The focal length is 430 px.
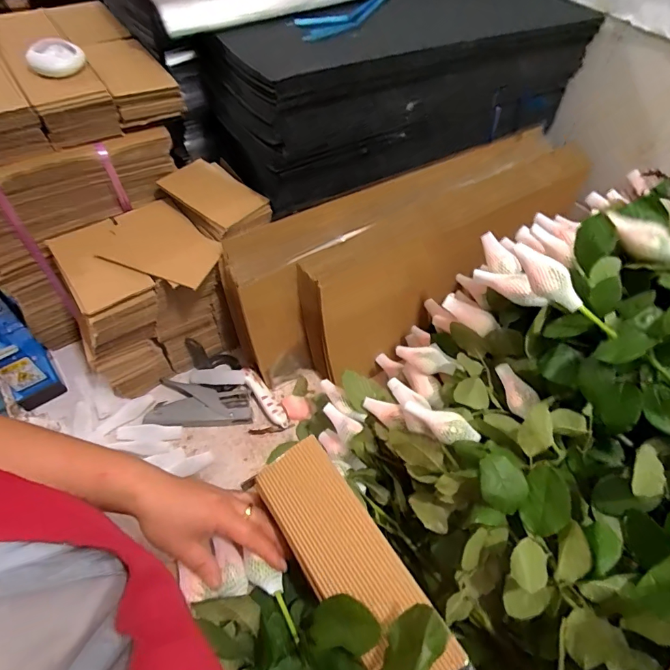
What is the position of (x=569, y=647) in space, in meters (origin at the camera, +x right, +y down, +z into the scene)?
(0.186, 0.249, 0.343)

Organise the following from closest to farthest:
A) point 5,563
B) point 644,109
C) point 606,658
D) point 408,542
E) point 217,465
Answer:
point 5,563, point 606,658, point 408,542, point 217,465, point 644,109

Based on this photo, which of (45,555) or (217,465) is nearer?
(45,555)

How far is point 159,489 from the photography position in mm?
391

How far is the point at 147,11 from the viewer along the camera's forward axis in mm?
520

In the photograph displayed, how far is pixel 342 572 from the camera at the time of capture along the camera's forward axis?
36.8 centimetres

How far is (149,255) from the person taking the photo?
53.2 cm

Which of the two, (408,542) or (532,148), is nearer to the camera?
(408,542)

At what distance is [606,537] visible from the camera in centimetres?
37.9

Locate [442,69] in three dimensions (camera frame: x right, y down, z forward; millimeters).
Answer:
(138, -341, 553)

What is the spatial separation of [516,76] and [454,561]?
678 millimetres

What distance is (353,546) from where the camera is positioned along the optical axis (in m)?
0.37

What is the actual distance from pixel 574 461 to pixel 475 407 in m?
0.11

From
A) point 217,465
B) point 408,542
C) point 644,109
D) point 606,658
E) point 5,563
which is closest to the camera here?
point 5,563

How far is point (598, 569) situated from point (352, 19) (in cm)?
67.6

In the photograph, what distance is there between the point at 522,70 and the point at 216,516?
737 millimetres

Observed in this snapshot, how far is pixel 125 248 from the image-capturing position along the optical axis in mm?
537

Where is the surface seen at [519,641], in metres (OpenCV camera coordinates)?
(0.170, 0.282, 0.397)

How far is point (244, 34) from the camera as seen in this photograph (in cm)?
51.6

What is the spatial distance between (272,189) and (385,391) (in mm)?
305

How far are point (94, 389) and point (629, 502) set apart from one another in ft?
2.24

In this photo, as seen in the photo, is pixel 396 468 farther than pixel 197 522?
Yes

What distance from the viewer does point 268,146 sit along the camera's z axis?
0.49 meters
